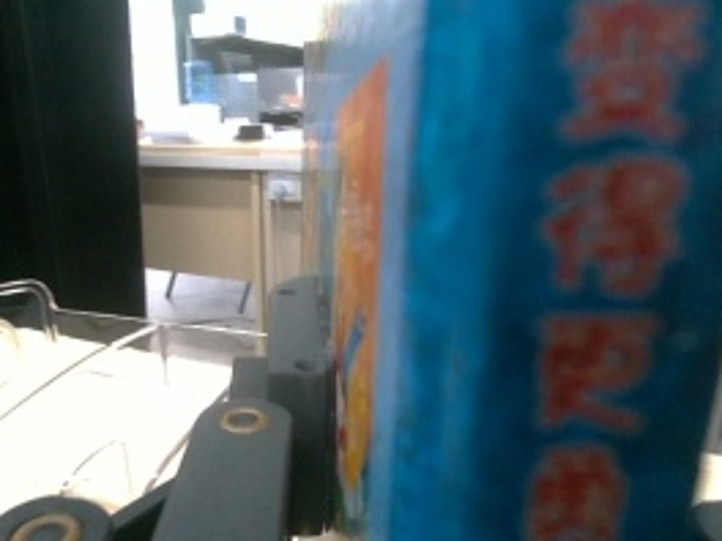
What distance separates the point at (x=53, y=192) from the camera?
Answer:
1368 mm
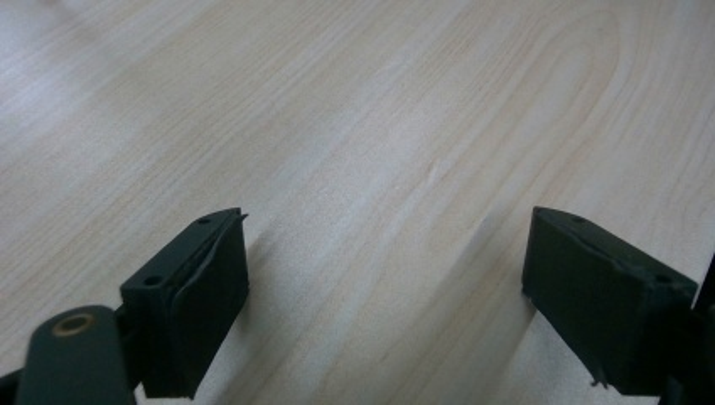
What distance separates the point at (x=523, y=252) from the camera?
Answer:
110 mm
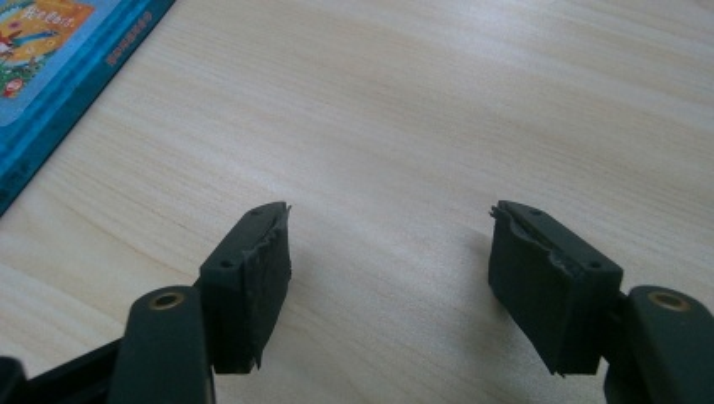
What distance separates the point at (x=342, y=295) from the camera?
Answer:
121 mm
